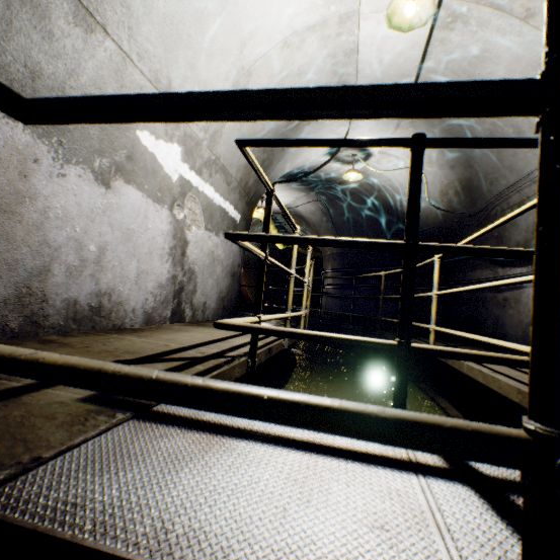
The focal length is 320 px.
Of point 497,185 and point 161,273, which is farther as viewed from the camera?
point 497,185

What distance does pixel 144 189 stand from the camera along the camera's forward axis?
10.2ft

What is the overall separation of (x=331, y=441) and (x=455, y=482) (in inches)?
13.5

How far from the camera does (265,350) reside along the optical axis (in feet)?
9.01

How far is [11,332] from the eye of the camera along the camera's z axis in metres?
2.03

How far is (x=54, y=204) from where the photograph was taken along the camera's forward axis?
2.22m

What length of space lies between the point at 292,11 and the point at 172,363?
3.92m

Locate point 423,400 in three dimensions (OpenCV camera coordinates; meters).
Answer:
(2.16, 1.80, 4.89)

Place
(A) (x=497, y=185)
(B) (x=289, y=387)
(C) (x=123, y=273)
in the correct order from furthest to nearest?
(A) (x=497, y=185) → (B) (x=289, y=387) → (C) (x=123, y=273)

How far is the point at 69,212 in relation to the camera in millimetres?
2342

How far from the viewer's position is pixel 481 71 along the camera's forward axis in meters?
4.11

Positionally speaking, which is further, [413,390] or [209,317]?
[413,390]

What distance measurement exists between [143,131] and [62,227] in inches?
48.7

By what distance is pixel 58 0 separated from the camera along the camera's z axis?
6.57ft

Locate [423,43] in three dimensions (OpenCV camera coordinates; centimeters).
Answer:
(178, -293, 397)

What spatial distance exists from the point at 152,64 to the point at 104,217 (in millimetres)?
1440

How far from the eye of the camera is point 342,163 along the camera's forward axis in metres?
7.56

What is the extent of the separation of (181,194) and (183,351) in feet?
7.32

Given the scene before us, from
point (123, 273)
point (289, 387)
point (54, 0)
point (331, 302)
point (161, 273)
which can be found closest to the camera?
point (54, 0)

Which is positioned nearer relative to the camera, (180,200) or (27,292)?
(27,292)

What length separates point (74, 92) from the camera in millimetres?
2244

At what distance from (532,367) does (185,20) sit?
146 inches

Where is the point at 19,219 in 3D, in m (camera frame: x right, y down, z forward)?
(-1.62, -0.38, 2.00)
